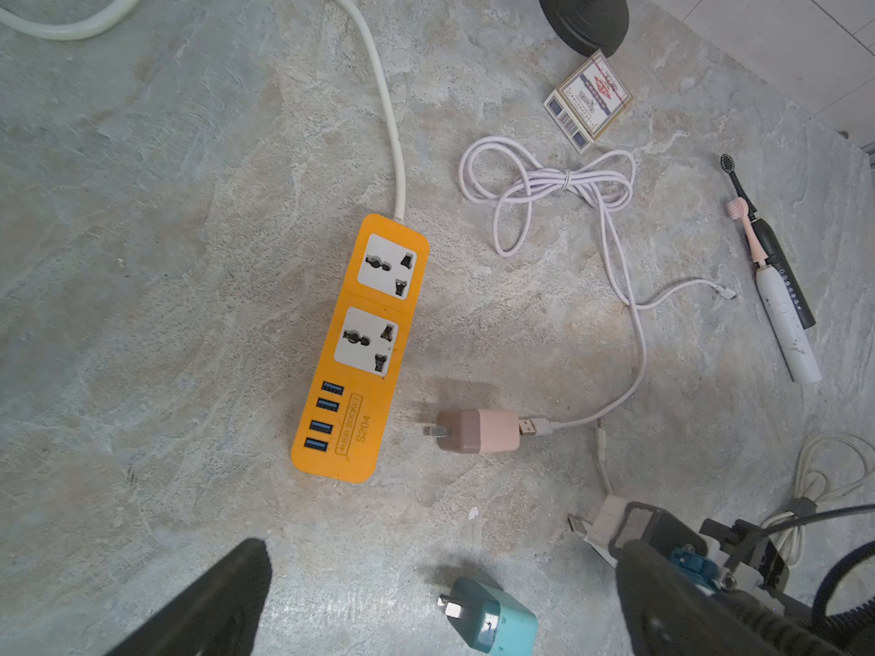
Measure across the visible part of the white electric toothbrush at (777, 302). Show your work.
True size ≈ 21.7 cm
Opposite edges: (737, 198), (809, 383)
Size in pixels = √((809 − 737)² + (383 − 198)²) = 199 px
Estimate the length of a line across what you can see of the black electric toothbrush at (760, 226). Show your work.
True size ≈ 21.3 cm
Opposite edges: (726, 154), (809, 327)
Size in pixels = √((809 − 726)² + (327 − 154)²) = 192 px
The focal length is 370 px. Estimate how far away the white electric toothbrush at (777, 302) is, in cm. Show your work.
Distance = focal length × true size / size in pixels = 370 × 21.7 / 199 = 40.3 cm
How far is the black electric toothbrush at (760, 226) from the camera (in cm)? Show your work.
Distance = focal length × true size / size in pixels = 370 × 21.3 / 192 = 41.0 cm
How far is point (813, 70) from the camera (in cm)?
52.2
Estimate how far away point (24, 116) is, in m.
0.200
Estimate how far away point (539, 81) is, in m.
0.351
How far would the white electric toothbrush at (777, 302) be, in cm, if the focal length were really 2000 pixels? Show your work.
Distance = focal length × true size / size in pixels = 2000 × 21.7 / 199 = 218.1 cm
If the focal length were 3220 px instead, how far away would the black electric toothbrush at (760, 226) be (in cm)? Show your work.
Distance = focal length × true size / size in pixels = 3220 × 21.3 / 192 = 357.2 cm
